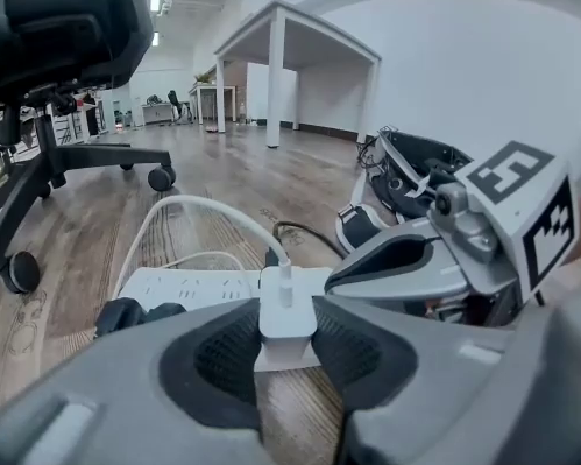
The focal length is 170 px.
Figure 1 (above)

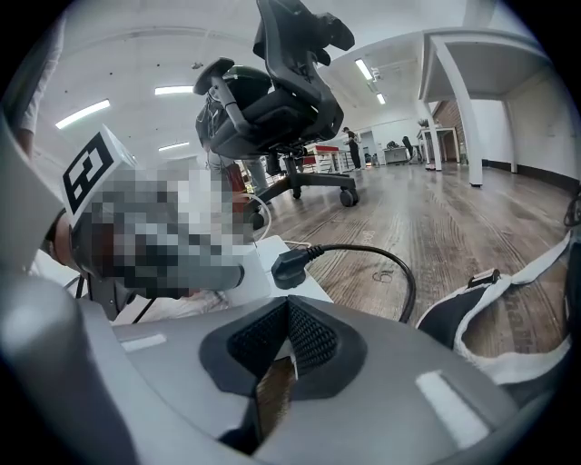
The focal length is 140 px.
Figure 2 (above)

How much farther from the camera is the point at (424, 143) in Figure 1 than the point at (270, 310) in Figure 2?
40.9 centimetres
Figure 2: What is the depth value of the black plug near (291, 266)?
about 13.4 centimetres
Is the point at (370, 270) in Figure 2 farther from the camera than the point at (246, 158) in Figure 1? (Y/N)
N
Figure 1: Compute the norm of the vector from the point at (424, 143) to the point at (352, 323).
about 71.4 centimetres
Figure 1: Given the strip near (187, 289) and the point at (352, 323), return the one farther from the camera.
the strip near (187, 289)
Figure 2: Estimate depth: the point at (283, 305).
about 9.8 centimetres
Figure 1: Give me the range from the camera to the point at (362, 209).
about 27.2 centimetres
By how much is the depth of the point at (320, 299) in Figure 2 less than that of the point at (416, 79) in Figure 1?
70.4 centimetres
